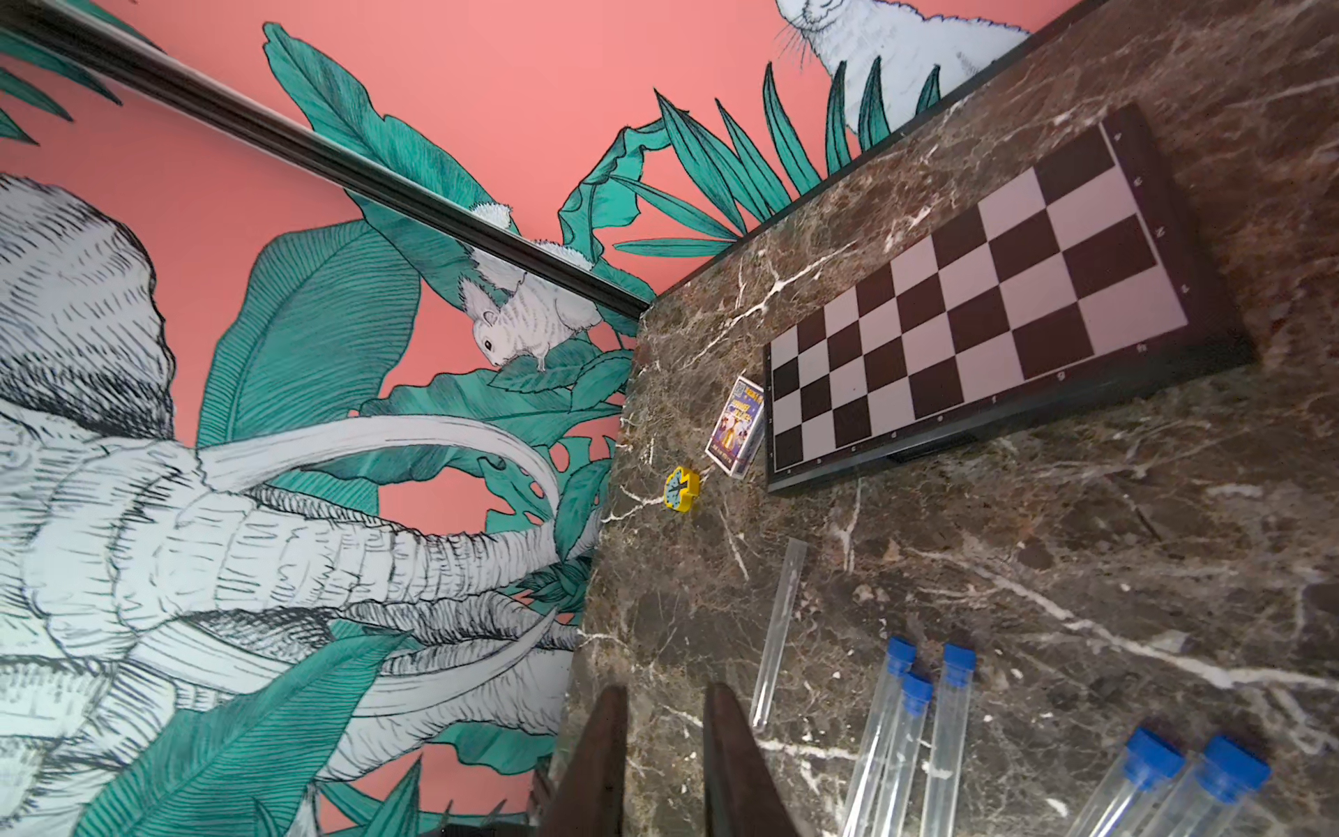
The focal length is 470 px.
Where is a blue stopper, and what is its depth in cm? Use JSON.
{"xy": [1155, 762], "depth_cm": 19.8}
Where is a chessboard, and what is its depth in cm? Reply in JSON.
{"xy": [1057, 303], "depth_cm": 25.6}
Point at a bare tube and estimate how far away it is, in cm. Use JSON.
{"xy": [797, 547], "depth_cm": 39.6}
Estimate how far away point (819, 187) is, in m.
0.52
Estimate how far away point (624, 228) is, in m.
0.68
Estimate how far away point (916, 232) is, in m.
0.38
